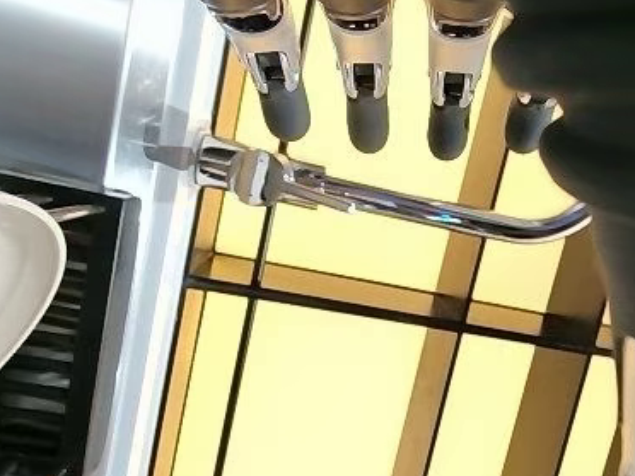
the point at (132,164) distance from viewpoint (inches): 16
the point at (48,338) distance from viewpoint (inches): 15
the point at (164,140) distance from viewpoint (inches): 16
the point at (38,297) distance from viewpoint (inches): 10
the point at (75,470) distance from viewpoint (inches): 16
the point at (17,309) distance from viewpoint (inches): 10
